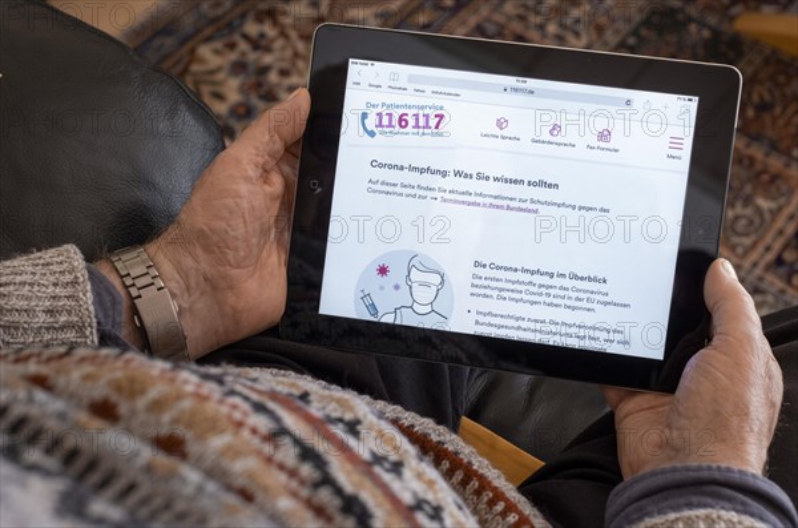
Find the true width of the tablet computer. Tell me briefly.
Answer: Around 18.0 centimetres across.
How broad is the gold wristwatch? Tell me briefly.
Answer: Maybe 2.4 centimetres.
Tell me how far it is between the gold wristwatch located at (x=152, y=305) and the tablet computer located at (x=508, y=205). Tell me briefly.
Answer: approx 21.1 centimetres
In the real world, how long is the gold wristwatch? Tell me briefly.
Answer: Roughly 7.0 centimetres at its longest.
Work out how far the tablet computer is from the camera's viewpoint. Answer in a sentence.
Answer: The depth is 69.1 centimetres.
